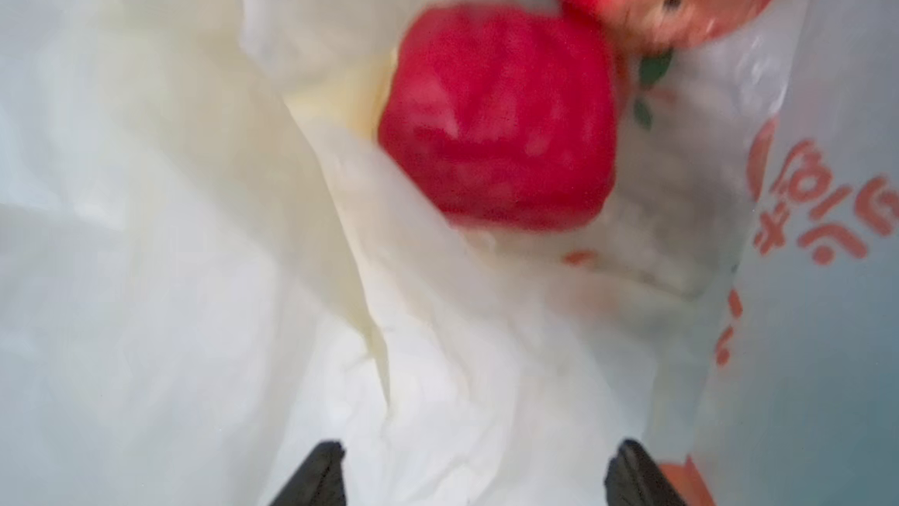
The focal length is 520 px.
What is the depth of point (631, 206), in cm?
19.2
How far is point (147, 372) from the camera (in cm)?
21.6
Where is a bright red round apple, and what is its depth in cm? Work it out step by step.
Position in the image: (498, 117)
Endpoints: (387, 102), (616, 129)
Apparent size = √((616 - 387)² + (129 - 102)²) = 231 px
Actual size ≈ 6.3 cm
Depth = focal length · actual size / apparent size = 520 · 6.3 / 231 = 14.2 cm
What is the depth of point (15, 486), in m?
0.225
